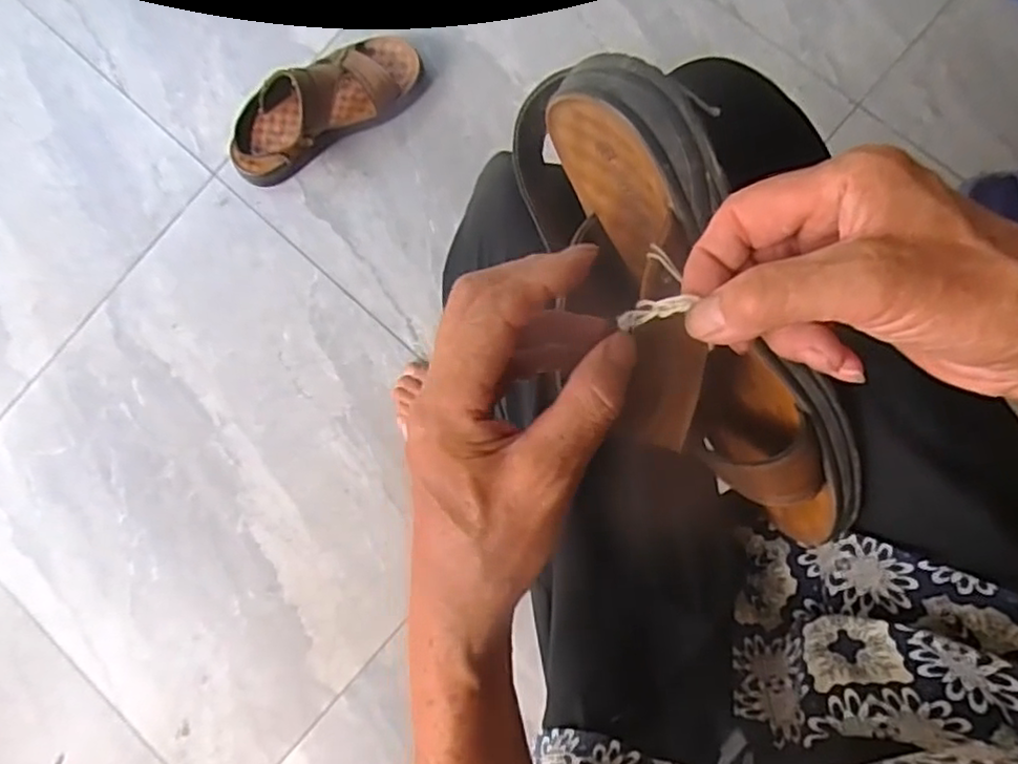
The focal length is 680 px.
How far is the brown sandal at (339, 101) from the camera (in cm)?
91.2
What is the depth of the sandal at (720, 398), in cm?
35.4
